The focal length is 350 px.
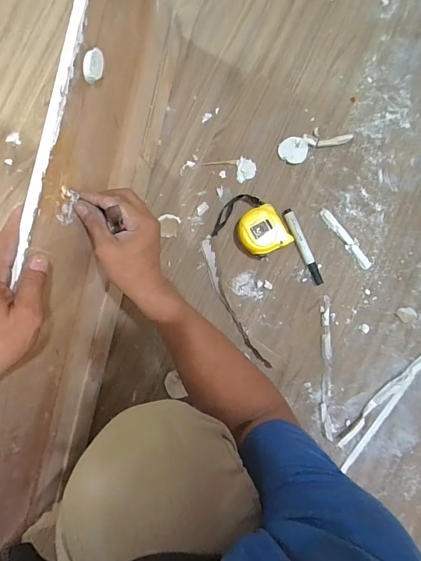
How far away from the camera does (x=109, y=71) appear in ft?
1.30

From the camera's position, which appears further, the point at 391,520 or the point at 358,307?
the point at 358,307

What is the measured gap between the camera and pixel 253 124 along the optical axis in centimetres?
60.0

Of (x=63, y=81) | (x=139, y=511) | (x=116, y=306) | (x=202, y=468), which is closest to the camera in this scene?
(x=139, y=511)

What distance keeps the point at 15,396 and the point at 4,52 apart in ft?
1.86

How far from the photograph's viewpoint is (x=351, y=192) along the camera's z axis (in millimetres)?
600

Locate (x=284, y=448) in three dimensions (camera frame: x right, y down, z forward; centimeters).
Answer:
(7.2, 16.3, 33.7)

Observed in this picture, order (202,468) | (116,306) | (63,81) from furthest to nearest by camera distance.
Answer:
(116,306) > (63,81) > (202,468)

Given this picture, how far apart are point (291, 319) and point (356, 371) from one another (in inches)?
5.82

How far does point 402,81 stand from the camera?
597mm

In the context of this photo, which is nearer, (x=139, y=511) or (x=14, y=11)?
(x=139, y=511)

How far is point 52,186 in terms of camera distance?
0.35 metres

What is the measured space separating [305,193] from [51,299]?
436 millimetres

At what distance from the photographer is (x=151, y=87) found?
1.721 ft

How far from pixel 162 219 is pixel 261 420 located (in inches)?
14.00

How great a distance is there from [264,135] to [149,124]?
0.20m

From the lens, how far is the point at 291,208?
0.60 m

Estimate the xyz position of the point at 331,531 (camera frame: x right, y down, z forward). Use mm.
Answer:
(80, 166, 231)

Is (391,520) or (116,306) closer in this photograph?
(391,520)

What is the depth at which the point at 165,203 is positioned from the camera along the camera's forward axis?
595 millimetres

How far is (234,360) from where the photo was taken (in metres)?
0.42

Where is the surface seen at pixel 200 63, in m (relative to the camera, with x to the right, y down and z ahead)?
(-0.017, -0.376, 0.596)

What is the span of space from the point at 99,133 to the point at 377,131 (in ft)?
1.56
